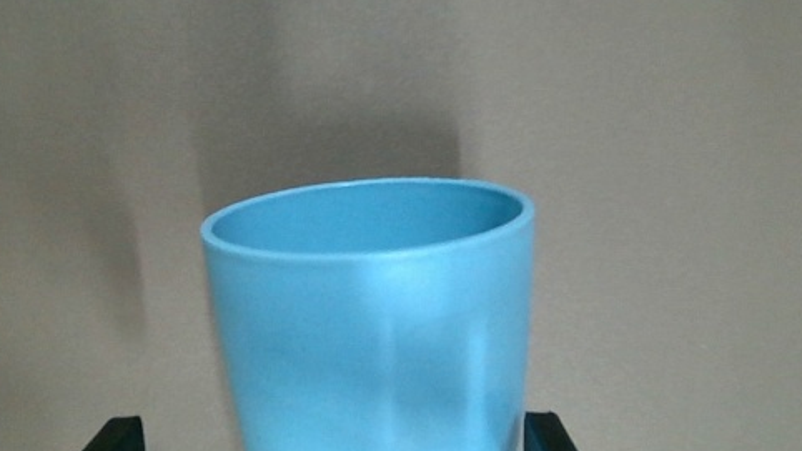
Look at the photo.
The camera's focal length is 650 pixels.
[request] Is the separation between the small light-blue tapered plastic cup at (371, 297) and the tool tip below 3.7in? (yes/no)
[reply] yes
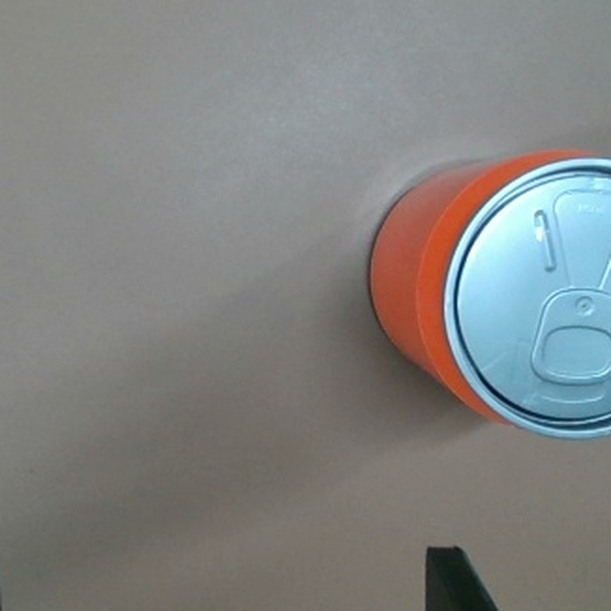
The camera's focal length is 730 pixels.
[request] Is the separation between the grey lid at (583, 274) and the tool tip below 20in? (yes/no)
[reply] yes
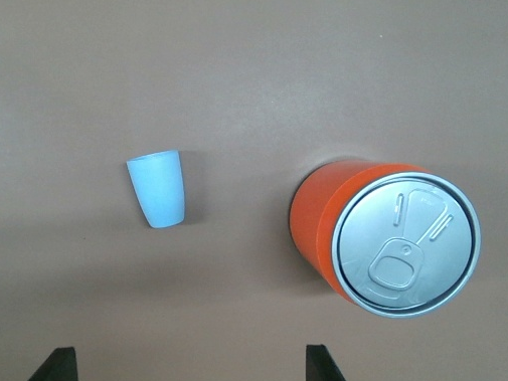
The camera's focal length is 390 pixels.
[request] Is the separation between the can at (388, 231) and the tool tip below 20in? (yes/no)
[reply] yes
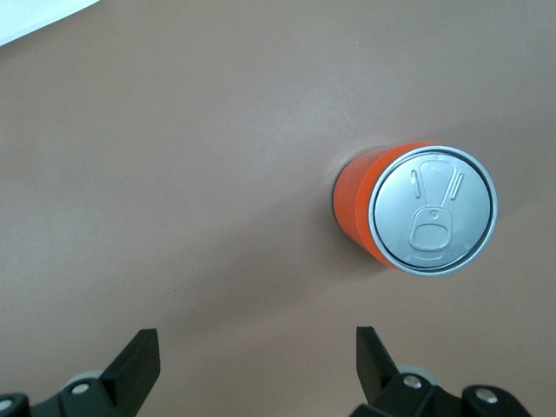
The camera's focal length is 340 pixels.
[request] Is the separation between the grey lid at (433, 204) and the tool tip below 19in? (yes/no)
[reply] yes
